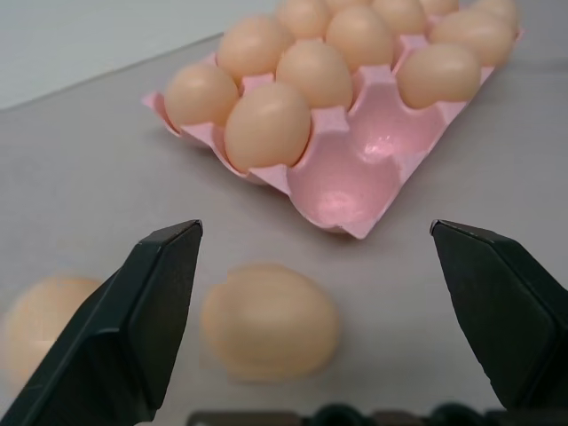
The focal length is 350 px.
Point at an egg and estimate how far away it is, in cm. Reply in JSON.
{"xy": [271, 326], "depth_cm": 11.0}
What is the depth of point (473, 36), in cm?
19.6
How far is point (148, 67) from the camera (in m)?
0.26
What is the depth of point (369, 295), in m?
0.15
